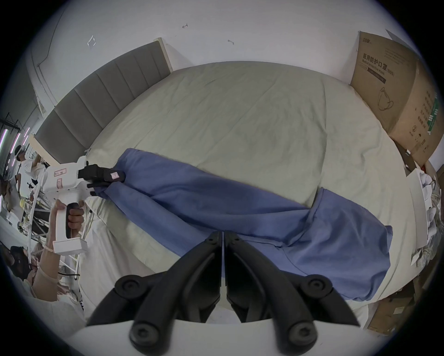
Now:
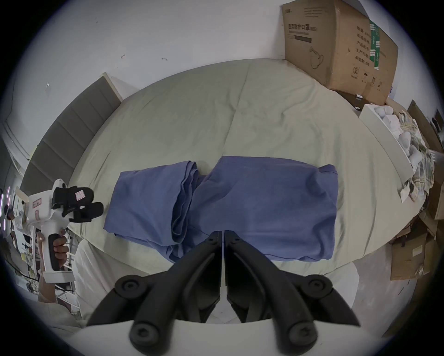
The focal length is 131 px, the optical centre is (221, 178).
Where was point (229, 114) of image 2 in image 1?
[318, 135]
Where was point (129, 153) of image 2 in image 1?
[189, 135]
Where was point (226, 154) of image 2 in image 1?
[323, 185]
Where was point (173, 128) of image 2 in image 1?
[255, 125]
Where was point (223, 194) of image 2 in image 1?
[324, 235]
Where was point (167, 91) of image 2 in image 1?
[235, 76]
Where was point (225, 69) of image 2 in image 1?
[298, 75]
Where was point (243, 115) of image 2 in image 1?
[332, 143]
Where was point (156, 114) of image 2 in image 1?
[226, 99]
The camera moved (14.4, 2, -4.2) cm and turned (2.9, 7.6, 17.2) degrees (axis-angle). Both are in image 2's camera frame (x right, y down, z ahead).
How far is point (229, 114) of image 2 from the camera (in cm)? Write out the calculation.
Match in image 1: (318, 135)
Lens distortion: too large to triangulate
Estimated depth ≈ 33.1 cm
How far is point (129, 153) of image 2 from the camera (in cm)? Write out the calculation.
Match in image 1: (189, 135)
Lens distortion: too large to triangulate
Estimated depth ≈ 34.4 cm
